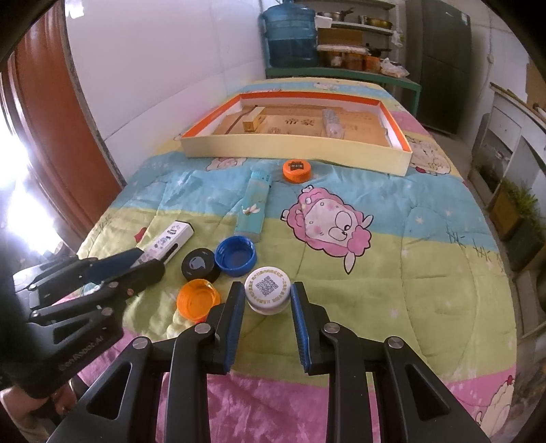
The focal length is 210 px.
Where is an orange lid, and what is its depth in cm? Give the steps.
Pixel: (297, 170)
Endpoints: (282, 171), (311, 171)
Apparent span = 311 − 282 = 29 px
Actual span ≈ 2.9 cm
Depth = focal length × actual span ÷ apparent span = 210 × 2.9 ÷ 29 = 21.0 cm
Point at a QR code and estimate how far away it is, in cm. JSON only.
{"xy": [268, 286], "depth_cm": 12.6}
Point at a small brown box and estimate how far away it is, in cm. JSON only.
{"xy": [254, 119], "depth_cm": 29.1}
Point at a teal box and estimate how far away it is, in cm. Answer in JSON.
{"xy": [254, 208], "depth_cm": 18.2}
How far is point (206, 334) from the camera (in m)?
0.07
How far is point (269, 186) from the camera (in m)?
0.21
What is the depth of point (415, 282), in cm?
12.9
